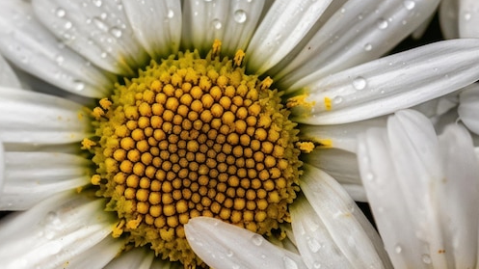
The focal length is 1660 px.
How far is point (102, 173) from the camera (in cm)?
12.5
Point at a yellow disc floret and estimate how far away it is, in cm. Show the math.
Location: (194, 152)
Opposite edges: (97, 168), (296, 135)
Apparent span = sqrt((296 - 97)^2 + (168 - 135)^2) = 202 px
Actual span ≈ 1.5 cm
Distance = focal length * actual span / apparent span = 1660 * 1.5 / 202 = 12.3 cm
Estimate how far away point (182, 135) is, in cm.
12.4
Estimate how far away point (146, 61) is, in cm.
12.6
